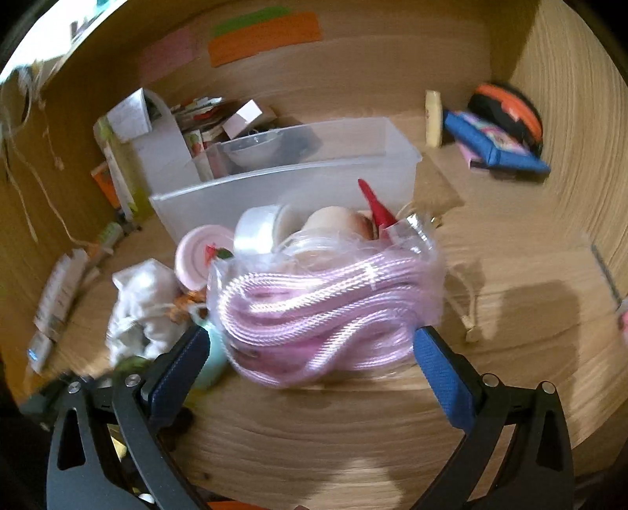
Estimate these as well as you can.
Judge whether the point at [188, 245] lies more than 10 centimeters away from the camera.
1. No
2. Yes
2
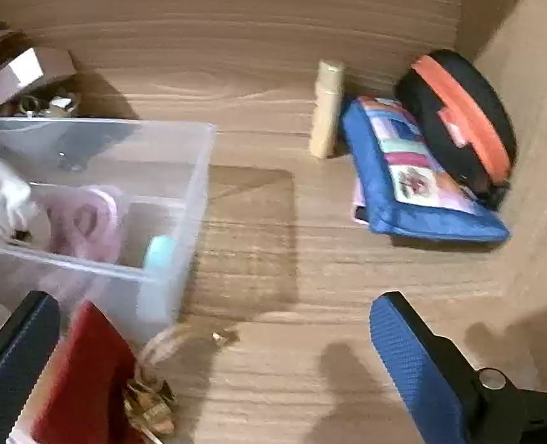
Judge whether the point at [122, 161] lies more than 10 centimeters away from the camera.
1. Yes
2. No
1
